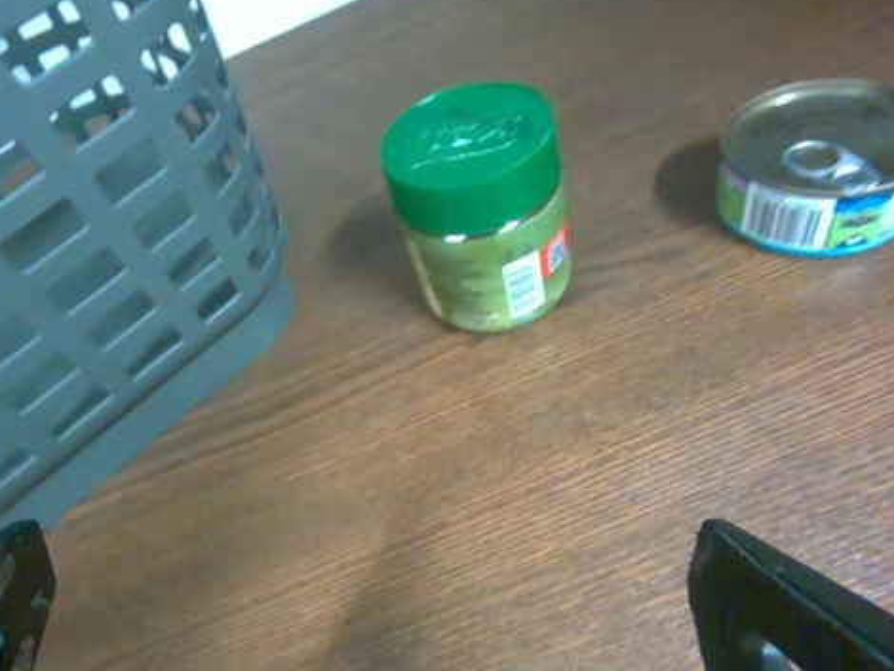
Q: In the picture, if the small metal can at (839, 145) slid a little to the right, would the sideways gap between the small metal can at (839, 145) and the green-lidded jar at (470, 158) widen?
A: yes
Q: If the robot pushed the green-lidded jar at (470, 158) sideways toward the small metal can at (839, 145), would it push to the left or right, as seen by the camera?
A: right
